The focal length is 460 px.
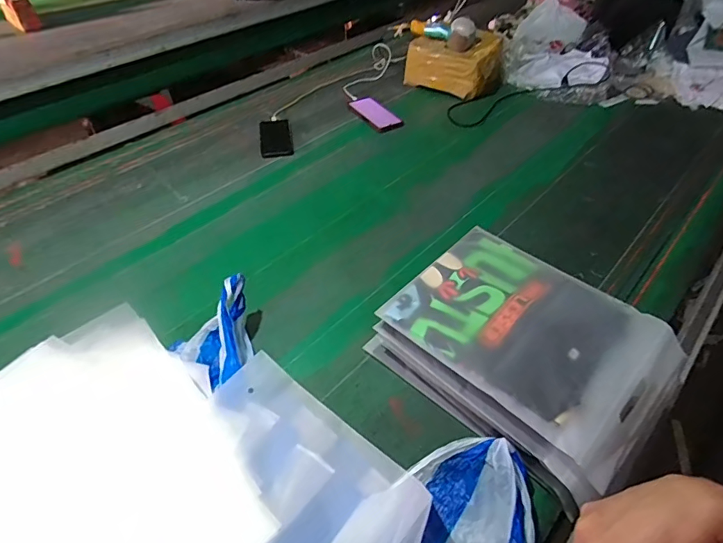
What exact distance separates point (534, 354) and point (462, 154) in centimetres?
60.7

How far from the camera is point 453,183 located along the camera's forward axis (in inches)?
39.67

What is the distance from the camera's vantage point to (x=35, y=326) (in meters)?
0.797

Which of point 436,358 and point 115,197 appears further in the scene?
point 115,197

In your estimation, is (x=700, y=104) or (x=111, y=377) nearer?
(x=111, y=377)

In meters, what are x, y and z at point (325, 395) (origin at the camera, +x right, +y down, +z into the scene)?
(-0.052, 0.188, 0.697)

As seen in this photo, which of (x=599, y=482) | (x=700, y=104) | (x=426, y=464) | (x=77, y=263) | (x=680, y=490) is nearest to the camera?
(x=680, y=490)

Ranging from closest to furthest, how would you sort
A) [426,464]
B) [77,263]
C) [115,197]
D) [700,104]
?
[426,464], [77,263], [115,197], [700,104]

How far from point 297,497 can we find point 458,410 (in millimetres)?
238

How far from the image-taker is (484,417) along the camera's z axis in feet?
1.928

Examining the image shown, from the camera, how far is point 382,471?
1.941 ft

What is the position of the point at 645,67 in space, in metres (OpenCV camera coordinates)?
(0.861, -0.617, 1.323)

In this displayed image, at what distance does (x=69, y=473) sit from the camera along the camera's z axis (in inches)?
25.11

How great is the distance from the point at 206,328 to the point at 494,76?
111.8 centimetres

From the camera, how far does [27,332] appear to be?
0.791m

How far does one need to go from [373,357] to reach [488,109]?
0.807 meters

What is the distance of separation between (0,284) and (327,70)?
1.007 m

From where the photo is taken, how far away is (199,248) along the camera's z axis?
0.924 metres

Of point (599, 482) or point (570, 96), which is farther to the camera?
point (570, 96)

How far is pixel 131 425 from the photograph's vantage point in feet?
2.202

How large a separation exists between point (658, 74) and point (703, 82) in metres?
0.122

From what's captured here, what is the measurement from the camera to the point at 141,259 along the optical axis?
0.910 m

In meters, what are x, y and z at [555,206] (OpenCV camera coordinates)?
(0.399, -0.133, 0.909)
